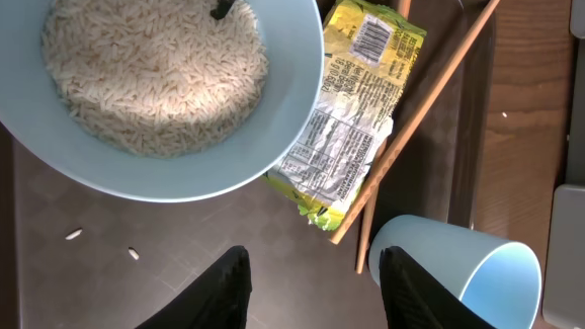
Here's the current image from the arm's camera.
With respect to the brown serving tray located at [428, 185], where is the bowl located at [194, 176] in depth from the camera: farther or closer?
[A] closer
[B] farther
[A] closer
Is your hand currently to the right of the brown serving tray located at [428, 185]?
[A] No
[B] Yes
[A] No
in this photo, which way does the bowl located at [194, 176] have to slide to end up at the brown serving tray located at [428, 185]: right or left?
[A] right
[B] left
[A] right
